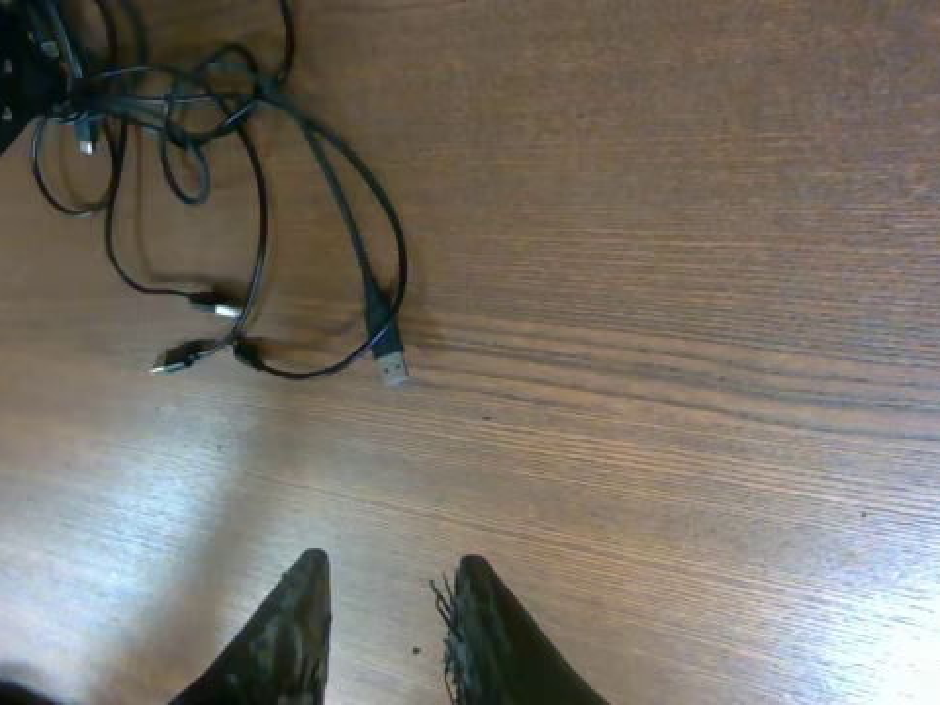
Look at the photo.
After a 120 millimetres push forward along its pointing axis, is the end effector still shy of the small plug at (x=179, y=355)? yes
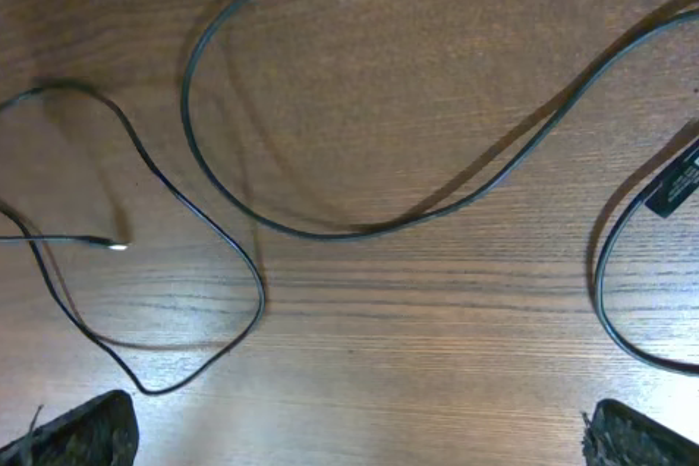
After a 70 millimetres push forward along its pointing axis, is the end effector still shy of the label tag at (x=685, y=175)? yes
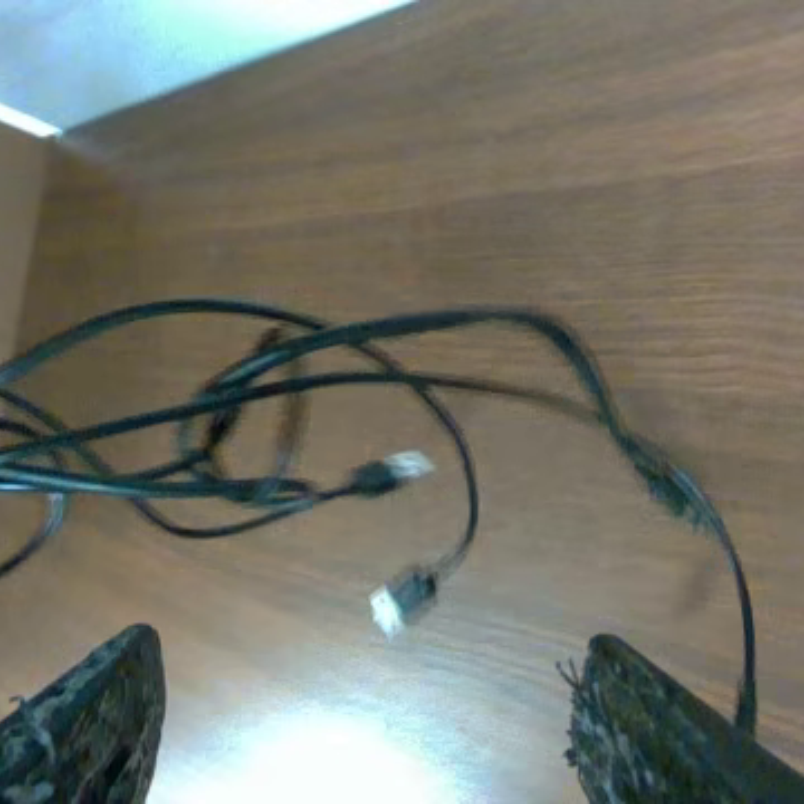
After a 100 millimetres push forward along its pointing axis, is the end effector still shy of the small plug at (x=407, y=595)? yes
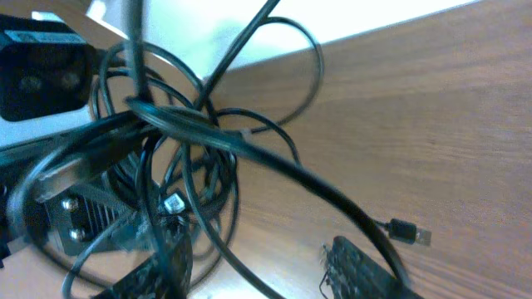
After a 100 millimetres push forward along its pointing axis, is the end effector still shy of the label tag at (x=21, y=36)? no
